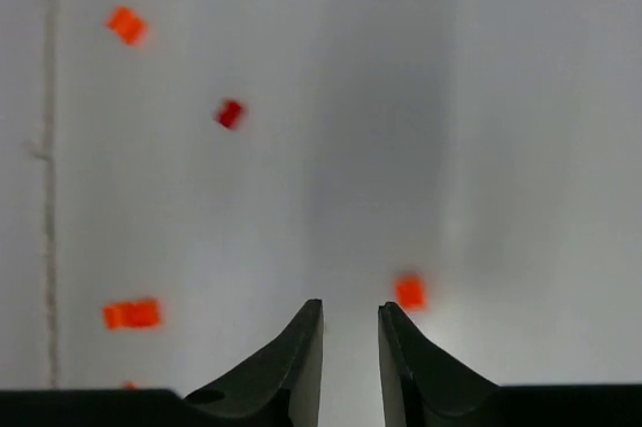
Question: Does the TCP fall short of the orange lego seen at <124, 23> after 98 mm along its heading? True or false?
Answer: true

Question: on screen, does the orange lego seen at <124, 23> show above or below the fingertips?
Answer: In the camera image, the orange lego seen at <124, 23> is above the fingertips.

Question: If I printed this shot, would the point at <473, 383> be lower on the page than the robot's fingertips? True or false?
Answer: True.

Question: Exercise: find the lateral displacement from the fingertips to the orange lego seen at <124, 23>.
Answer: The TCP must translate sideways to align with the orange lego seen at <124, 23>, by 138 mm left.

